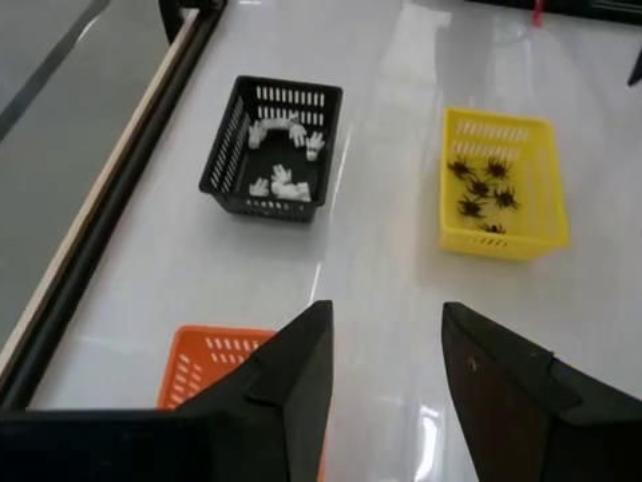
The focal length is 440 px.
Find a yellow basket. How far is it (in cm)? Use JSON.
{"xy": [487, 135], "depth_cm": 46.5}
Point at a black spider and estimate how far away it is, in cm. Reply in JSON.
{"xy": [470, 206], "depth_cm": 45.0}
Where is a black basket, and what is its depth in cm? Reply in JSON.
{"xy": [264, 98], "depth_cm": 47.2}
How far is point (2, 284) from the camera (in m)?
1.293
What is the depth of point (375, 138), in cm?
49.6
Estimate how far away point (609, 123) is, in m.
0.531
